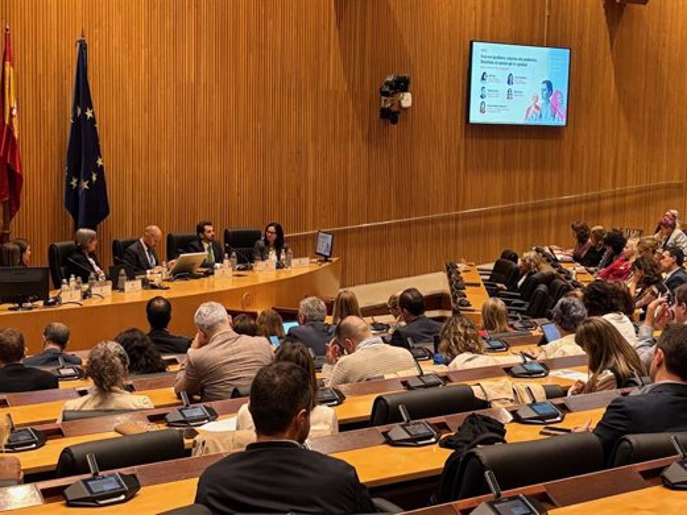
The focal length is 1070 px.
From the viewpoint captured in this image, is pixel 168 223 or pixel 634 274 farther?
pixel 168 223

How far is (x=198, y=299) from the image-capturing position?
990cm

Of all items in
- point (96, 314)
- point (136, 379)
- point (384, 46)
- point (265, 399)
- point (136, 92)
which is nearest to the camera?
point (265, 399)

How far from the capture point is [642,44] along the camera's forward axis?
59.1ft

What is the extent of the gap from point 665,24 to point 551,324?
12.9 meters

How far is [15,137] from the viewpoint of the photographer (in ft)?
34.9

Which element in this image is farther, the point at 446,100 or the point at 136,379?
the point at 446,100

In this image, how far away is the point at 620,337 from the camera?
16.6ft

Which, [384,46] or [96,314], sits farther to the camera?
[384,46]

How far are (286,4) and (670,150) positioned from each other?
854 cm

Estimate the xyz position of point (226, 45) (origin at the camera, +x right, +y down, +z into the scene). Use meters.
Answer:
(-1.40, -2.54, 12.86)

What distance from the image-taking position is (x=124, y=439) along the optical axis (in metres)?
3.83

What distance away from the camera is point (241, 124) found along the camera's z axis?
13134 millimetres

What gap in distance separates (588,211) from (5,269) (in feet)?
36.7

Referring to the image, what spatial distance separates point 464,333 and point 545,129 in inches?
430

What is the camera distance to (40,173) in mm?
11363

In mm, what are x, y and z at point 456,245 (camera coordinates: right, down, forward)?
(1683, -176, 15917)

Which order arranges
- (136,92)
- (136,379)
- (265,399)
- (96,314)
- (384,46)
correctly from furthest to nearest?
(384,46) > (136,92) > (96,314) > (136,379) > (265,399)

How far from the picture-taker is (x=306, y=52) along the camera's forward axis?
44.9 ft

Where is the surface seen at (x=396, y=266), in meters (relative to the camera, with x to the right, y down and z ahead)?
(0.74, 0.13, 15.09)

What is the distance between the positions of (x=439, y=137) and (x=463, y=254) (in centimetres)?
187

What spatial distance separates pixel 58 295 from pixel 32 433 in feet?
16.8

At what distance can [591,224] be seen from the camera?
17.7 m
